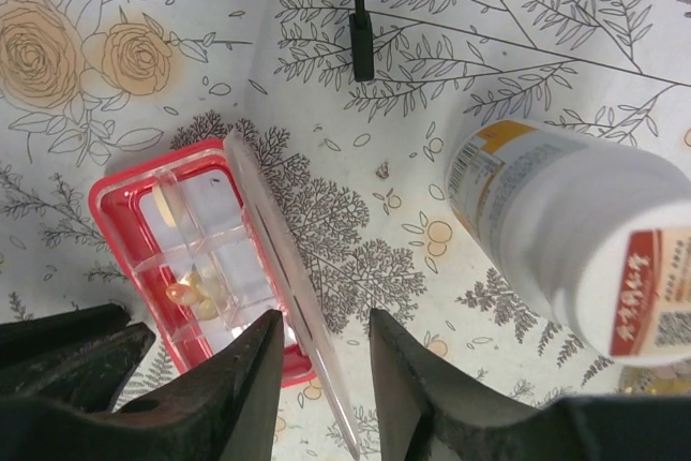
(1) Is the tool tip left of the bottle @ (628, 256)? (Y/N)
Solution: Y
